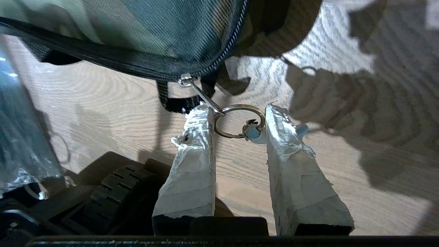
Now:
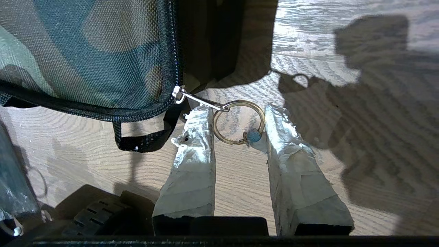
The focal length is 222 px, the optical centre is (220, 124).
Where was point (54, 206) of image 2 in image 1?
[77, 172]
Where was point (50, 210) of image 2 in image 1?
[73, 176]
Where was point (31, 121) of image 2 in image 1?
[53, 85]
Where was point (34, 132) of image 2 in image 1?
[57, 97]
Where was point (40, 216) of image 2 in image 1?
[64, 182]
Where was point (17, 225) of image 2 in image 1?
[42, 189]
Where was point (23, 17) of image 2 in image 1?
out of view
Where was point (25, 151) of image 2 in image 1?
[48, 117]
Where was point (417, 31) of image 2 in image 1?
out of view
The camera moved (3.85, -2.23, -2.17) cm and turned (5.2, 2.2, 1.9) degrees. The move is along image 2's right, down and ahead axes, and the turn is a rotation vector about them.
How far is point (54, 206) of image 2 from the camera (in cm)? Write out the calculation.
Same point in image 1: (77, 172)
Lens distortion: small
With the camera's turn undone = (77, 172) rotated by (-5.2, -2.2, -1.9) degrees = (63, 200)
Parallax in x = 63 - 54 = 9 px, too small to triangulate
Estimated depth: about 56.9 cm
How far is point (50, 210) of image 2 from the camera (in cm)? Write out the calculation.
Same point in image 1: (73, 176)
Lens distortion: small
With the camera's turn undone = (73, 176) rotated by (-5.2, -2.2, -1.9) degrees = (58, 205)
Parallax in x = 58 - 50 = 8 px, too small to triangulate
Estimated depth: about 58.6 cm
